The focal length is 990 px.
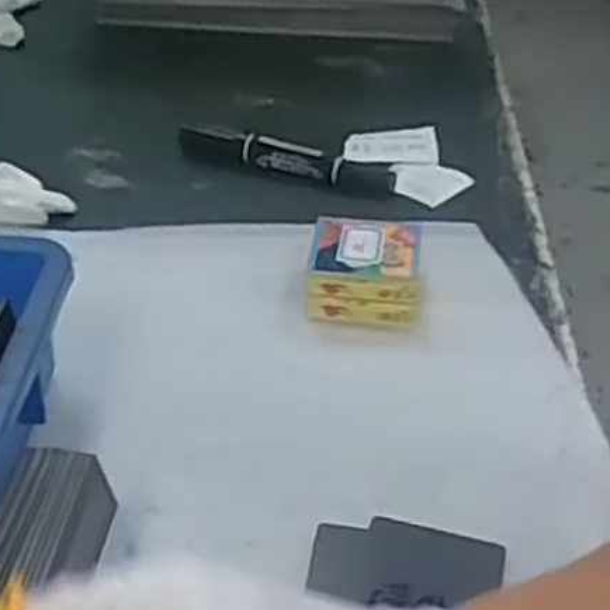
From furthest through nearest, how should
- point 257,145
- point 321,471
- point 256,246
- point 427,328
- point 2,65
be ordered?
point 2,65 → point 257,145 → point 256,246 → point 427,328 → point 321,471

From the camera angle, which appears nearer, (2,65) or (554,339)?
(554,339)

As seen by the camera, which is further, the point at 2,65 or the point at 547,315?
the point at 2,65

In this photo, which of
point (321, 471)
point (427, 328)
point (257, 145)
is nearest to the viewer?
point (321, 471)

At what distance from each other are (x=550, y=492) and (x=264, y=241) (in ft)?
0.74

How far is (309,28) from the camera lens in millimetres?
785

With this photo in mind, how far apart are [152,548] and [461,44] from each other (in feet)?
1.74

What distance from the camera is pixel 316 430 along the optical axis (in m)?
0.43

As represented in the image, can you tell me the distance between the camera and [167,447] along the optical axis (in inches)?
16.57

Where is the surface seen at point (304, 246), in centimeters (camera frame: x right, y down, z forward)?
(0.0, -3.2, 55.0)

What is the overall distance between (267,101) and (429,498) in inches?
14.84

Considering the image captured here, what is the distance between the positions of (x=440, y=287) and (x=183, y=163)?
204 mm

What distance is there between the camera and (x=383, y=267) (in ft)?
1.58

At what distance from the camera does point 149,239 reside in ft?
1.81

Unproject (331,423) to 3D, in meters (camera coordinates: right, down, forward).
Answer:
(0.012, 0.053, 0.436)

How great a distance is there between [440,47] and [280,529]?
0.49 metres

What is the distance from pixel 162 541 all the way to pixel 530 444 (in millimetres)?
163

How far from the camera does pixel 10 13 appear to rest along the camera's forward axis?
78.6cm

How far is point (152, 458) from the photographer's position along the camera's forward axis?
1.363 ft

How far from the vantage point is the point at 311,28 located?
2.577ft

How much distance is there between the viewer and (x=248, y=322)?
1.641ft

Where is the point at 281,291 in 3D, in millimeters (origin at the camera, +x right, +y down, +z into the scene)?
(-12, -7, 520)
